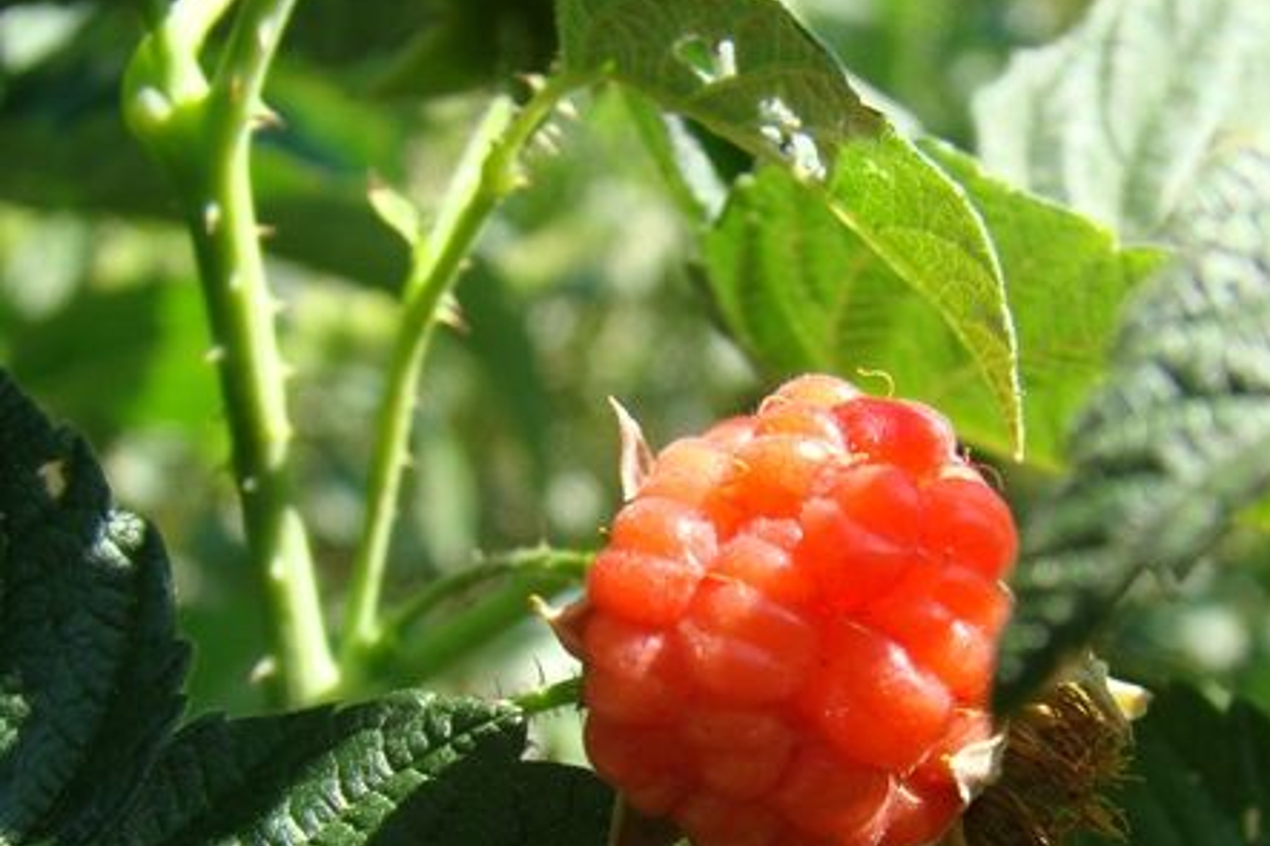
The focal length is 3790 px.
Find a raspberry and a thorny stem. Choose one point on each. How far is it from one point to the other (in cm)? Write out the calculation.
Raspberry: pixel (795, 635), depth ≈ 12.8 cm
Thorny stem: pixel (419, 322), depth ≈ 15.4 cm
Difference in the image plane ≈ 1.9 cm
Depth difference = 15.4 − 12.8 = 2.6 cm
Straight-line distance = √(difference in the image plane² + depth difference²) = √(1.9² + 2.6²) = 3.2 cm
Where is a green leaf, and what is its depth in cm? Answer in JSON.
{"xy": [795, 127], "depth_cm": 14.4}
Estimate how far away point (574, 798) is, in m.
0.13
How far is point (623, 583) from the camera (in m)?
0.13
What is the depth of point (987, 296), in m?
0.14
